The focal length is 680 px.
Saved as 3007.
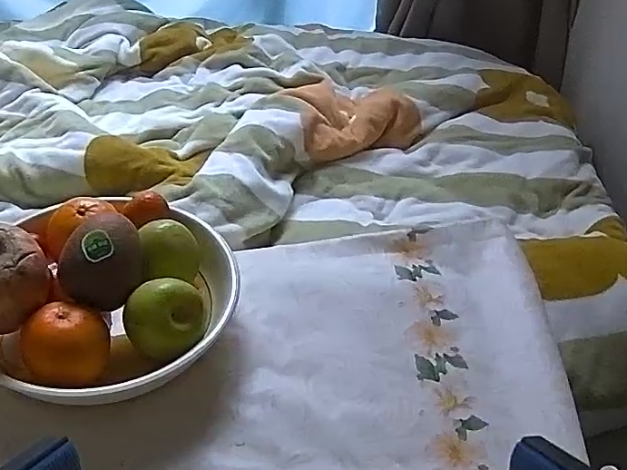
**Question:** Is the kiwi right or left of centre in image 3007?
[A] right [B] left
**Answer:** B

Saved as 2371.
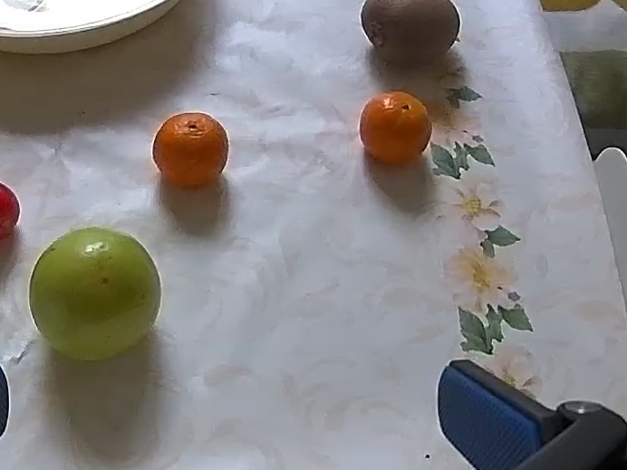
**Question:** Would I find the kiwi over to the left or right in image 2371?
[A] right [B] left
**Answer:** A

